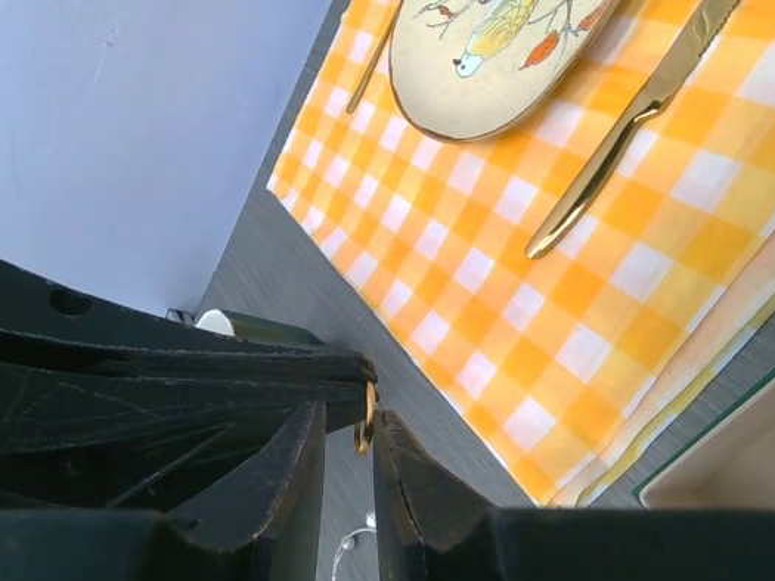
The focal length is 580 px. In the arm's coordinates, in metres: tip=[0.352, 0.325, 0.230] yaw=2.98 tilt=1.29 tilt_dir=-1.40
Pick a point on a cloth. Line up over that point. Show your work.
Cloth: at (549, 347)
Going straight down, the gripper lands at: (670, 465)
Error right in the picture: about -0.055 m
Error up in the picture: about 0.071 m
Picture right, in the arm's axes = (cos(yaw), sin(yaw)) = (cos(2.98), sin(2.98)) = (-0.987, 0.161)
Picture up, in the arm's axes = (-sin(yaw), cos(yaw)) = (-0.161, -0.987)
Move = error right * picture right + error up * picture up = -0.055 * (-0.987, 0.161) + 0.071 * (-0.161, -0.987) = (0.043, -0.079) m
New position = tip + move = (0.352, 0.325) + (0.043, -0.079) = (0.395, 0.246) m
Length of the move = sqrt(0.043^2 + (-0.079)^2) = 0.090 m
Already lined up (within 0.02 m)? 0.090 >= 0.02, so no
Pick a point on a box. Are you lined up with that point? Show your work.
Box: at (759, 457)
Going straight down, the gripper lands at: (670, 465)
Error right in the picture: about 0.039 m
Error up in the picture: about 0.000 m
Picture right, in the arm's axes = (cos(yaw), sin(yaw)) = (cos(2.98), sin(2.98)) = (-0.987, 0.161)
Picture up, in the arm's axes = (-sin(yaw), cos(yaw)) = (-0.161, -0.987)
Move = error right * picture right + error up * picture up = 0.039 * (-0.987, 0.161) + 0.000 * (-0.161, -0.987) = (-0.038, 0.006) m
New position = tip + move = (0.352, 0.325) + (-0.038, 0.006) = (0.314, 0.331) m
Length of the move = sqrt((-0.038)^2 + 0.006^2) = 0.038 m
Lined up (within 0.02 m)? 0.038 >= 0.02, so no
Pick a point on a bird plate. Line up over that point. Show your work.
Bird plate: at (474, 62)
Going straight down, the gripper lands at: (670, 465)
Error right in the picture: about -0.083 m
Error up in the picture: about 0.282 m
Picture right, in the arm's axes = (cos(yaw), sin(yaw)) = (cos(2.98), sin(2.98)) = (-0.987, 0.161)
Picture up, in the arm's axes = (-sin(yaw), cos(yaw)) = (-0.161, -0.987)
Move = error right * picture right + error up * picture up = -0.083 * (-0.987, 0.161) + 0.282 * (-0.161, -0.987) = (0.037, -0.292) m
New position = tip + move = (0.352, 0.325) + (0.037, -0.292) = (0.389, 0.033) m
Length of the move = sqrt(0.037^2 + (-0.292)^2) = 0.294 m
Already lined up (within 0.02 m)? 0.294 >= 0.02, so no
